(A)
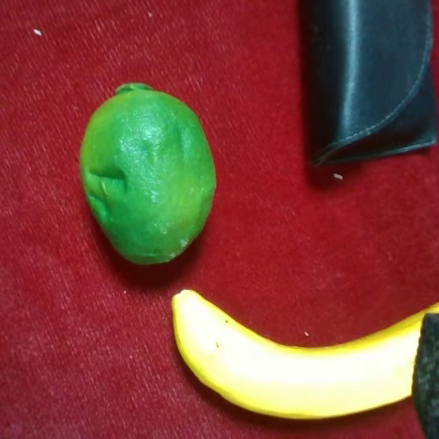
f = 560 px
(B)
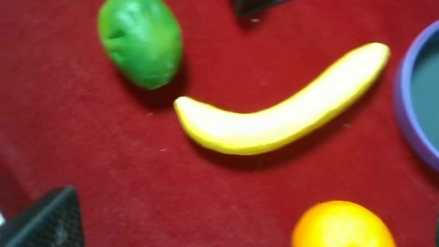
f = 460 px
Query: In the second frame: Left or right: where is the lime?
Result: Left
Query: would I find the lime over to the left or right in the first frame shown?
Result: Left
